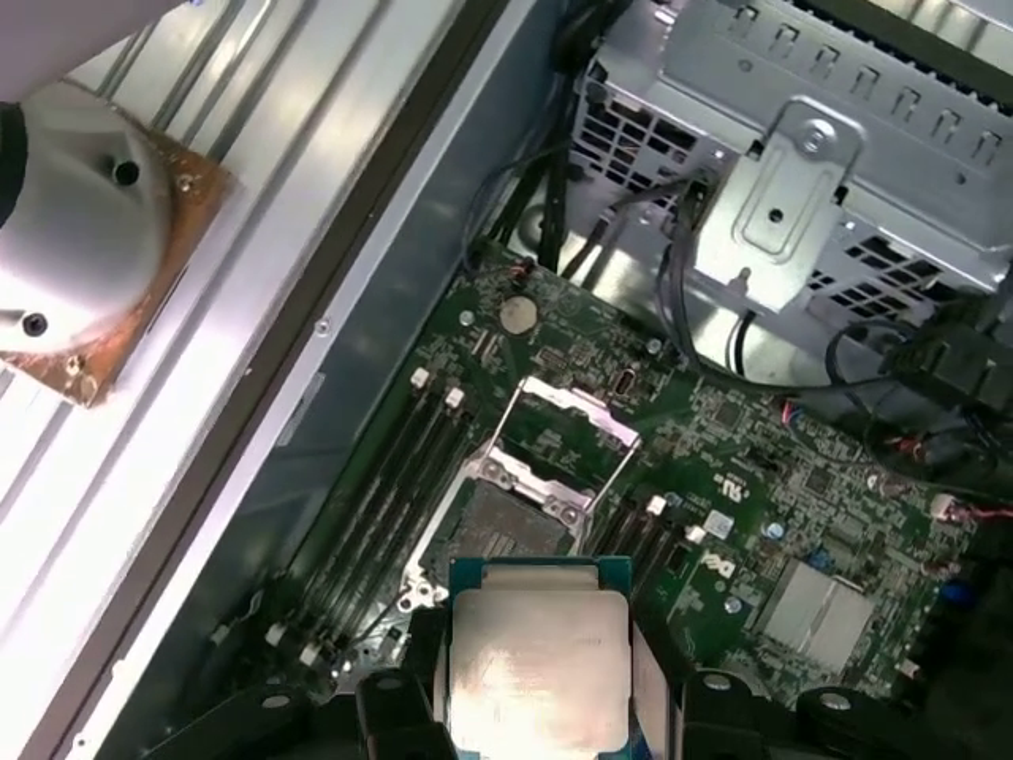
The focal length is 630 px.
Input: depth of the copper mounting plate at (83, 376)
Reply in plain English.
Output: That's 34.9 cm.
